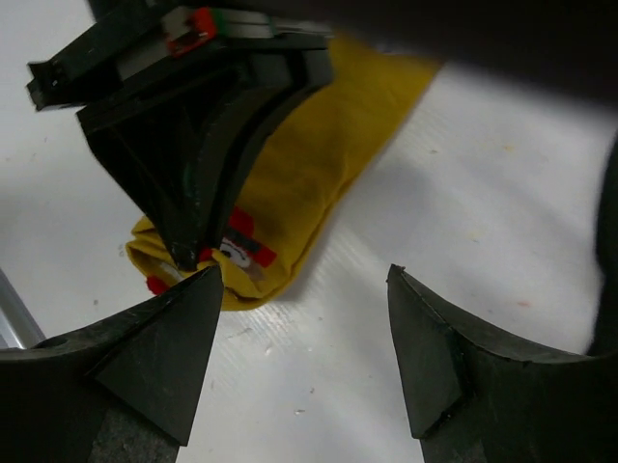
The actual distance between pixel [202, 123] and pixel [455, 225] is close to 15.9 cm.
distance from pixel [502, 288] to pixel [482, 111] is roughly 11.0 cm
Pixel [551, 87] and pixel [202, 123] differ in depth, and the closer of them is pixel [202, 123].
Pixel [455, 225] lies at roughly 22.8 cm from the camera.
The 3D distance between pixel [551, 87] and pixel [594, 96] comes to 2.4 cm.
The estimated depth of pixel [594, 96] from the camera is 22.5 cm.
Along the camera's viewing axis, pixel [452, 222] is 22.9 cm out.
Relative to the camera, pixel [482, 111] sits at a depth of 23.6 cm.
